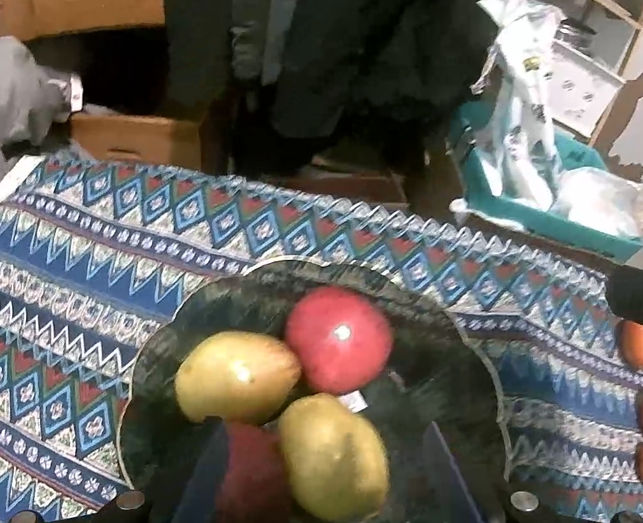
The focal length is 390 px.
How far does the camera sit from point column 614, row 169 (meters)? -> Approx. 1.494 meters.
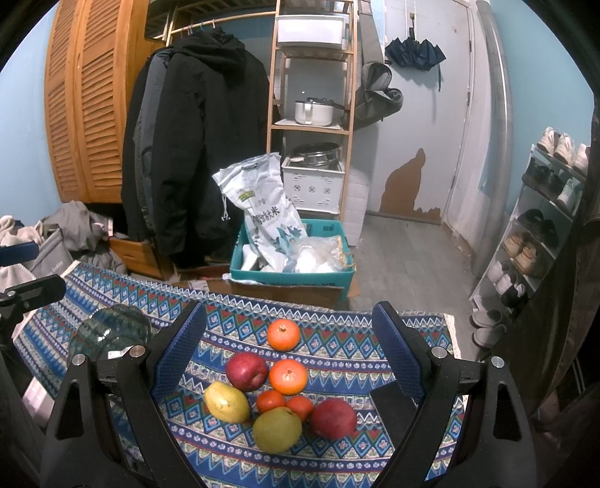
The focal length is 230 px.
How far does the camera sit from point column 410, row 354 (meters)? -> Approx. 0.071 meters.
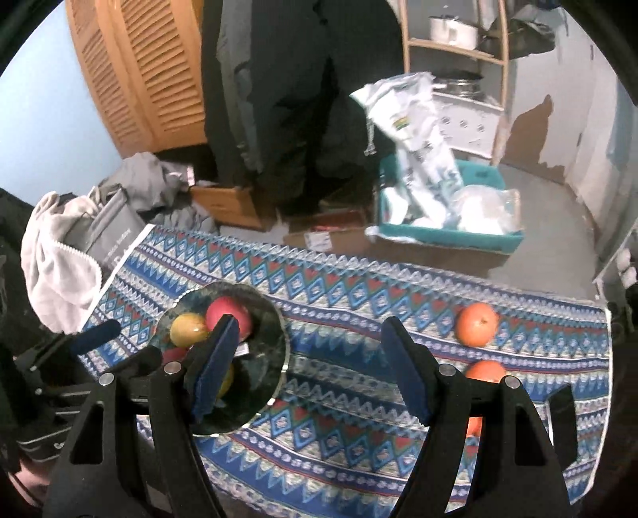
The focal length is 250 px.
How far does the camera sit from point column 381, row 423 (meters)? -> Approx. 0.248 meters.
